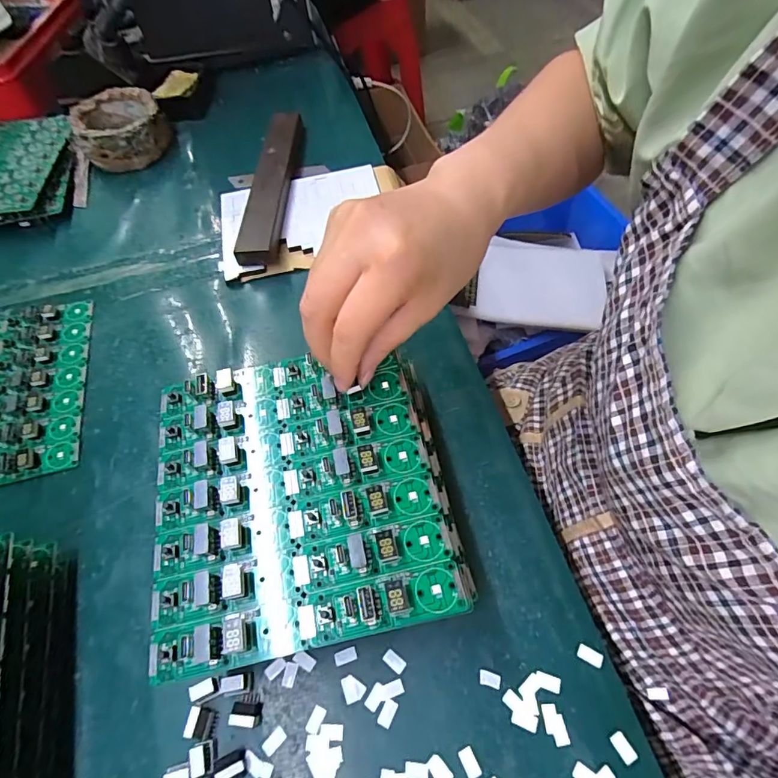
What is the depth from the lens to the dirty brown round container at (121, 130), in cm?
48.1
